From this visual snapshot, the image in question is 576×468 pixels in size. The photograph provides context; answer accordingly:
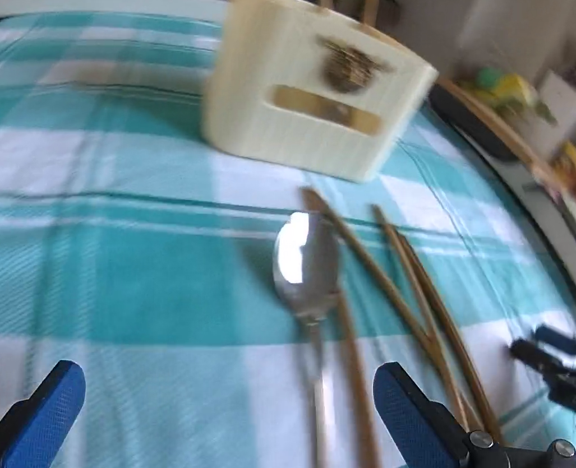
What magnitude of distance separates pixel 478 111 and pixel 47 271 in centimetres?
71.8

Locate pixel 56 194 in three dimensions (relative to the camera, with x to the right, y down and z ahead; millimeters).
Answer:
(-137, -27, 174)

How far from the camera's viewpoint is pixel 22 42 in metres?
0.323

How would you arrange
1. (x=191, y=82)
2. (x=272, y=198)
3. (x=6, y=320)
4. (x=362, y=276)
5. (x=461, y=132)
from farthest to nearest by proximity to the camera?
(x=461, y=132)
(x=191, y=82)
(x=272, y=198)
(x=362, y=276)
(x=6, y=320)

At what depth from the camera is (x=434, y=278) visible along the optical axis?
0.259 meters

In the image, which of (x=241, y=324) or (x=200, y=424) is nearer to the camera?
(x=200, y=424)

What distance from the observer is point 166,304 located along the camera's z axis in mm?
156

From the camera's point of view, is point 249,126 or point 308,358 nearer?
point 308,358

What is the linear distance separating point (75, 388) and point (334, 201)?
226mm

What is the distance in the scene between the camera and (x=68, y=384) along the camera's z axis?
8.3 cm

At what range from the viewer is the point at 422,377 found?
0.603 ft

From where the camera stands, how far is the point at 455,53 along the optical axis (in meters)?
0.845

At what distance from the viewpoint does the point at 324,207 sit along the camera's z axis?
10.09 inches

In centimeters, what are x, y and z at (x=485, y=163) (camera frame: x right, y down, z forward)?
(38.1, -13.9, 57.8)

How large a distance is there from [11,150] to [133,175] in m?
0.098

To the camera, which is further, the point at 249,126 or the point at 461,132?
the point at 461,132

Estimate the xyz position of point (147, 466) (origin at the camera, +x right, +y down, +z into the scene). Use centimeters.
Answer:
(-5.0, 8.8, 10.2)

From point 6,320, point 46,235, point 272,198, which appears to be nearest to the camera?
point 6,320

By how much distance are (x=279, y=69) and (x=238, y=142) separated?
2.59 inches

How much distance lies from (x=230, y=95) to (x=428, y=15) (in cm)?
104.9

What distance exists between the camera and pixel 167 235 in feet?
0.611

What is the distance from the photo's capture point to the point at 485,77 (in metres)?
0.795

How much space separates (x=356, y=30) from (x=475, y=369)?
240mm
